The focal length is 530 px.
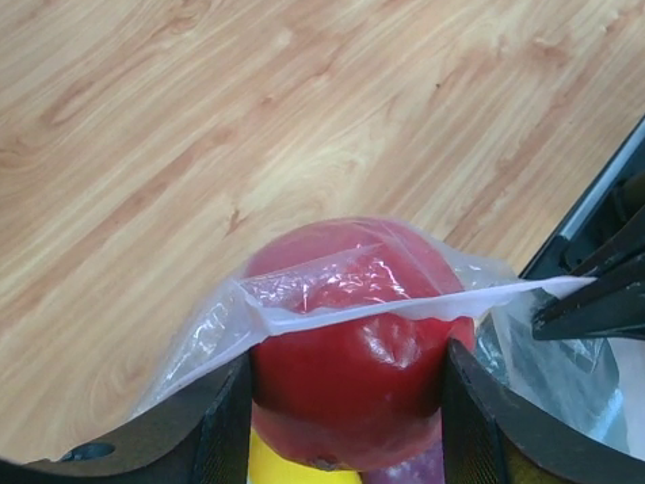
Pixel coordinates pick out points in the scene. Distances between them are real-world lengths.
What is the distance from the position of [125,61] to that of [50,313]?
212 millimetres

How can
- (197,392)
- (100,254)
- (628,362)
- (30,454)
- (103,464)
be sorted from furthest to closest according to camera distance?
(100,254) > (30,454) > (628,362) > (197,392) > (103,464)

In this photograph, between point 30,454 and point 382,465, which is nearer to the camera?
point 382,465

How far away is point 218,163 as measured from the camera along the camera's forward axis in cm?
43.8

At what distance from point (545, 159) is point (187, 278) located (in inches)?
13.35

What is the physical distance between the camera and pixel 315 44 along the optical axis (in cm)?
48.7

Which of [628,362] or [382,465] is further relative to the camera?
[628,362]

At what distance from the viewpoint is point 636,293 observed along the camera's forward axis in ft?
0.489

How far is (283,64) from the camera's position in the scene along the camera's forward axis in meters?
0.475

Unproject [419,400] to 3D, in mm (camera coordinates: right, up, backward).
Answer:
(25, -40, -131)

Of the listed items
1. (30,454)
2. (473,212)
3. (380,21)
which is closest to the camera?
(30,454)

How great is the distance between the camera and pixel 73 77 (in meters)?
0.441

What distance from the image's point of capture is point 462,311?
138 mm

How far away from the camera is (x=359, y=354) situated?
12.7 cm

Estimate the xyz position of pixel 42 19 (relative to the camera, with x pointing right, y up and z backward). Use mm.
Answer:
(-226, 179, -452)

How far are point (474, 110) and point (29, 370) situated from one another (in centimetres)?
42.3

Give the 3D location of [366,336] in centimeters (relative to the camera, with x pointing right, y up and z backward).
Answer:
(1.1, -2.3, -12.7)

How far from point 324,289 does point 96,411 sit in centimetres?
30.0

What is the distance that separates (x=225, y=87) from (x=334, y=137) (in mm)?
100

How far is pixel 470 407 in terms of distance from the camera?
0.097m

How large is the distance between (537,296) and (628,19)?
20.86 inches

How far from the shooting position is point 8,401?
36.3cm

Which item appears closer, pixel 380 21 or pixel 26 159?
pixel 26 159
